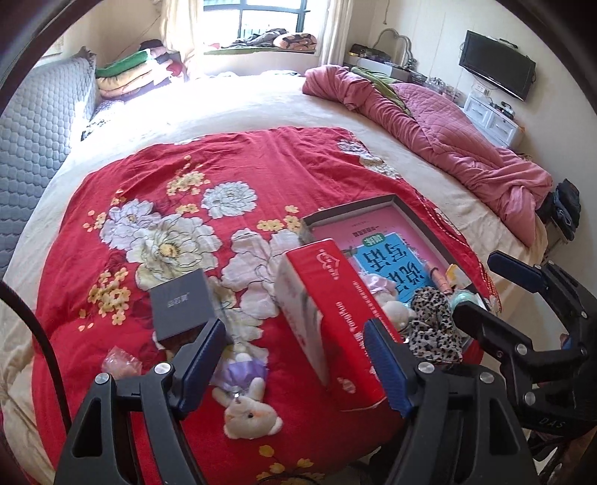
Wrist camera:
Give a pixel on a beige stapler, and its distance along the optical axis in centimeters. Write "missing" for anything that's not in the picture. missing
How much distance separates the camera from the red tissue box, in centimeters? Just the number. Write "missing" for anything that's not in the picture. 20.6
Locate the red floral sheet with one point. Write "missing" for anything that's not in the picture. <194, 160>
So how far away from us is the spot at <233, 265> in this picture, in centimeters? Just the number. 32.1
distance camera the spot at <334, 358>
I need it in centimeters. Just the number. 19.6
